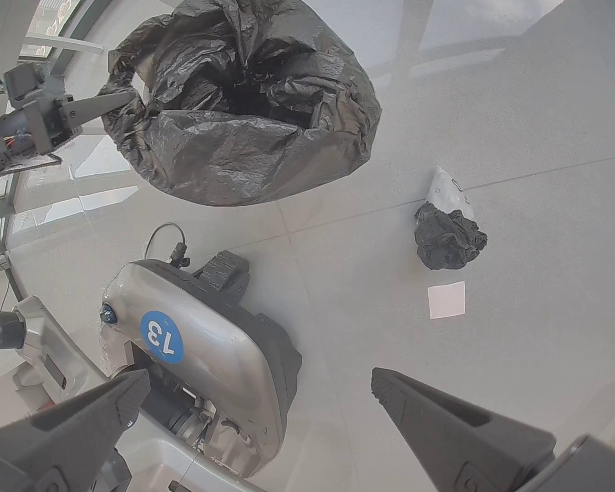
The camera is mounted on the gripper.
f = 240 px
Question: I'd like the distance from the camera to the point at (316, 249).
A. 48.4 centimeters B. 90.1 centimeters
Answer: A.

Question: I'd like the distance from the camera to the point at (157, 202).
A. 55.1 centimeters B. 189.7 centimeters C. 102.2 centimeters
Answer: A.

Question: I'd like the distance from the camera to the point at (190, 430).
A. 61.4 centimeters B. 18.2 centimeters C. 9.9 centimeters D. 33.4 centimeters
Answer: D.

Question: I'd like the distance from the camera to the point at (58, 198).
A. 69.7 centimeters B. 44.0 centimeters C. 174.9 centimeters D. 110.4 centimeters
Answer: A.

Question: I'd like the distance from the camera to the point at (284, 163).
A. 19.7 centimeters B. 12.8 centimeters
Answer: A.

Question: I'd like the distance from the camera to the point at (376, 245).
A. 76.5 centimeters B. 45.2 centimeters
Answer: B.

